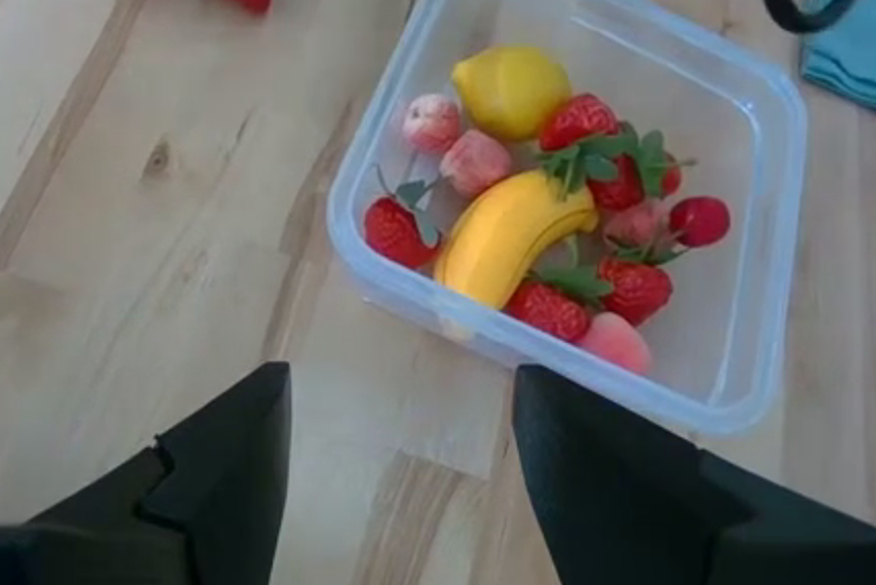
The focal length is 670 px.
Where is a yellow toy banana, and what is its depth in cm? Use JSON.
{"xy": [507, 235], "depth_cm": 26.8}
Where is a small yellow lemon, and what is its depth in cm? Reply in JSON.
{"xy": [507, 89], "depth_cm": 29.0}
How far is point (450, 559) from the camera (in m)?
0.25
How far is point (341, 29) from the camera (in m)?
0.33
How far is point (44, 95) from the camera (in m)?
0.28
